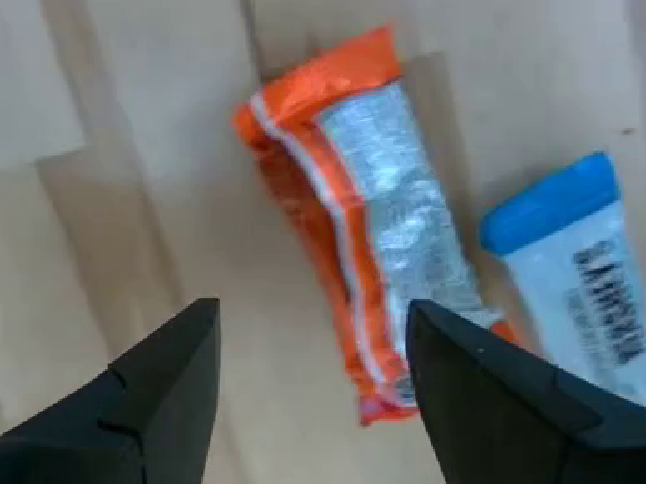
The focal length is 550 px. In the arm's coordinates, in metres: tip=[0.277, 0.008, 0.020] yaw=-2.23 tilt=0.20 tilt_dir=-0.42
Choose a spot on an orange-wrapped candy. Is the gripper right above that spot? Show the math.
Orange-wrapped candy: at (372, 217)
Spot straight below the gripper: (325, 306)
Offset right in the picture ≈ 0.009 m
Offset up in the picture ≈ 0.021 m
Picture right, in the arm's axes = (cos(yaw), sin(yaw)) = (cos(-2.23), sin(-2.23)) = (-0.612, -0.790)
Picture up, in the arm's axes = (-sin(yaw), cos(yaw)) = (0.790, -0.612)
Move = offset right * picture right + offset up * picture up = 0.009 * (-0.612, -0.790) + 0.021 * (0.790, -0.612) = (0.011, -0.020) m
New position = tip + move = (0.277, 0.008) + (0.011, -0.020) = (0.288, -0.012) m
Length of the move = sqrt(0.011^2 + (-0.020)^2) = 0.023 m
Lined up (within 0.02 m)? 0.023 >= 0.02, so no
